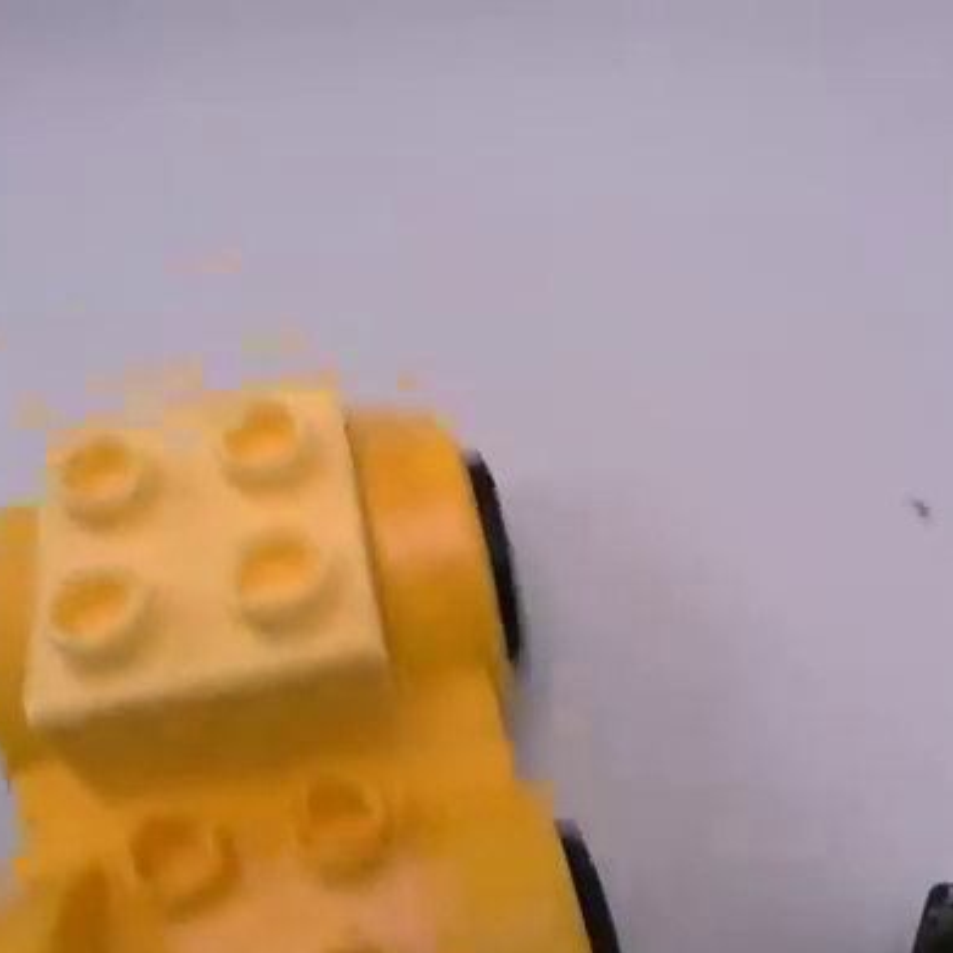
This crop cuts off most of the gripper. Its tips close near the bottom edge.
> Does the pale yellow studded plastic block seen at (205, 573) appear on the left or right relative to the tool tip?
left
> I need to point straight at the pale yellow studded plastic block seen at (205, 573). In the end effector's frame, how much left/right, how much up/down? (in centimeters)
2.2 left; 3.7 up
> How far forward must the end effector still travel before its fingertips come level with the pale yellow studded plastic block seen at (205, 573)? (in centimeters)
0.9
